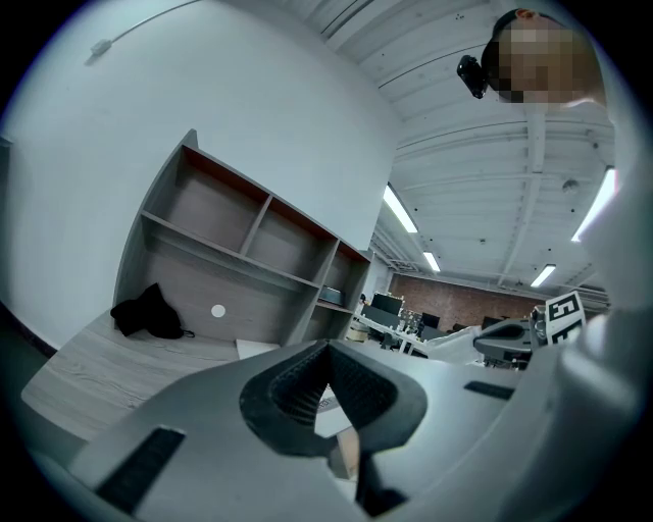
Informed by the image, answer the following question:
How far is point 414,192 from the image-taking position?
212.5 centimetres

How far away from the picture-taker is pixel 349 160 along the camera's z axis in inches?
30.46

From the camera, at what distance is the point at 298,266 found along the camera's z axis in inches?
26.22

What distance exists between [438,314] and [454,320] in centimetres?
52.9

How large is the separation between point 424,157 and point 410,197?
2.682ft

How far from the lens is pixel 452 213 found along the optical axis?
6.991ft

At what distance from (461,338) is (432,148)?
2116 mm

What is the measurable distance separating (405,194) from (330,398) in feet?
9.03

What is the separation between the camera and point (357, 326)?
315.0 cm

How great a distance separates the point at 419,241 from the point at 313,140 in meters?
3.51

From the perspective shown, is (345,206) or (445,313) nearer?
(345,206)

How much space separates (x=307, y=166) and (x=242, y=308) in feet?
2.17

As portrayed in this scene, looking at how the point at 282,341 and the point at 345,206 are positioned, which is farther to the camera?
the point at 345,206

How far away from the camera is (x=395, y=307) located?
263.9cm

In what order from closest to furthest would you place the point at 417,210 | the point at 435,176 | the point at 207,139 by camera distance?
the point at 207,139 → the point at 435,176 → the point at 417,210

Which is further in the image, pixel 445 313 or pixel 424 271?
pixel 424 271

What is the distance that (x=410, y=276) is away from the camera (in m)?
5.09

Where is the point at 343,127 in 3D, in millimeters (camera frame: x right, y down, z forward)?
(100, -775, 718)

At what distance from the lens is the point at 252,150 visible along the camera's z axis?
18.74 inches

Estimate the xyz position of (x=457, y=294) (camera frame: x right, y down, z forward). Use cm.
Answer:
(399.4, 97.0, 379.5)

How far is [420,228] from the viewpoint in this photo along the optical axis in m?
2.97

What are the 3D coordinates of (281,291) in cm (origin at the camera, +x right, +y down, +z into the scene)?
(-18.9, 12.2, 63.0)

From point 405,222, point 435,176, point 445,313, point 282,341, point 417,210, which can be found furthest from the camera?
point 445,313
